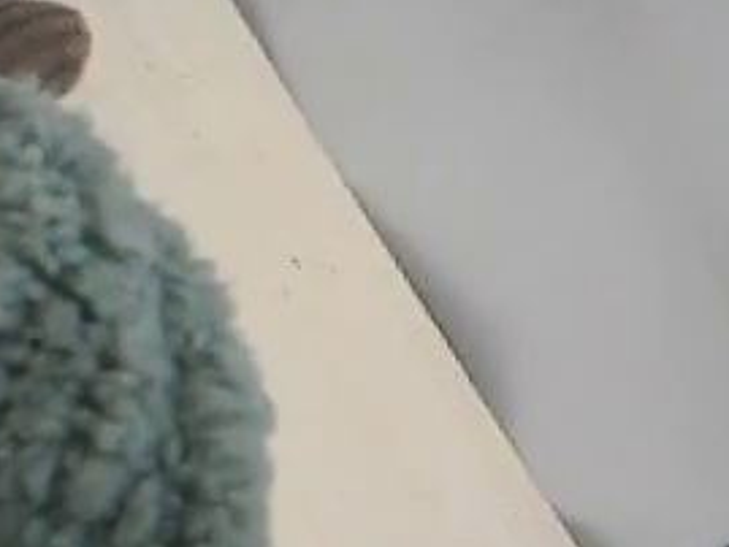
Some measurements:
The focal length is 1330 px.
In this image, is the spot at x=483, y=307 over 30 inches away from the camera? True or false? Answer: false
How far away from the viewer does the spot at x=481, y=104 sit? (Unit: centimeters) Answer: about 44.7 centimeters
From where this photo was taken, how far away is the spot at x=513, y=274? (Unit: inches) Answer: about 19.3 inches
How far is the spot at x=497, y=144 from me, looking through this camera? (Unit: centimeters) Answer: about 45.5 centimeters
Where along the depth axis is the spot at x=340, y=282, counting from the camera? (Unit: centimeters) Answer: about 48.5 centimeters
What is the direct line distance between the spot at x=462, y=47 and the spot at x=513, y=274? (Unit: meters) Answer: about 0.094 meters
